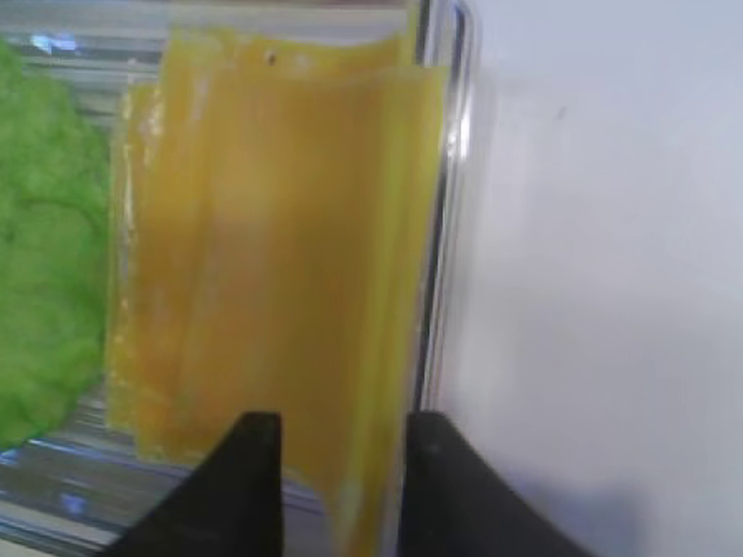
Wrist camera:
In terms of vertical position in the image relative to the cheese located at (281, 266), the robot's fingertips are further down.
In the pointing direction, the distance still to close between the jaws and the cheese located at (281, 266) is 2.2 inches.
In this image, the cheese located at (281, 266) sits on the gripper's left.
